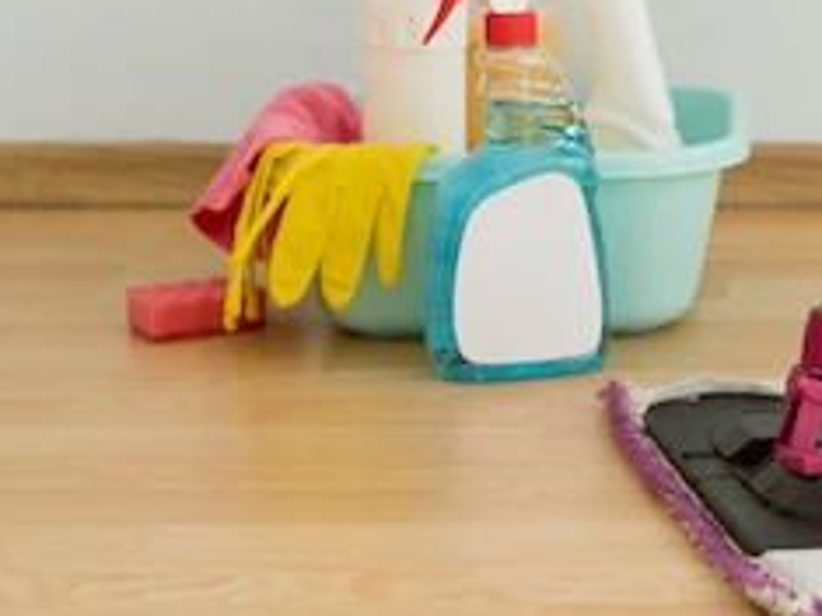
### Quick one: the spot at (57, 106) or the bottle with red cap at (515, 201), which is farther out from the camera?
That would be the spot at (57, 106).

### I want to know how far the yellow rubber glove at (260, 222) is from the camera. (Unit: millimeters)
About 2771 millimeters.

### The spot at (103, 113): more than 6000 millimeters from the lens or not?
No.

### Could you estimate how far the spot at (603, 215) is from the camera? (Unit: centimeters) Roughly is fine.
Close to 281 centimeters.

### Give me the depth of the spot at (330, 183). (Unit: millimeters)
2766 millimeters, roughly.

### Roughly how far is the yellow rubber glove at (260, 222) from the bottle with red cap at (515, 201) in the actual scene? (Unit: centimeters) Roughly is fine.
Just about 19 centimeters.

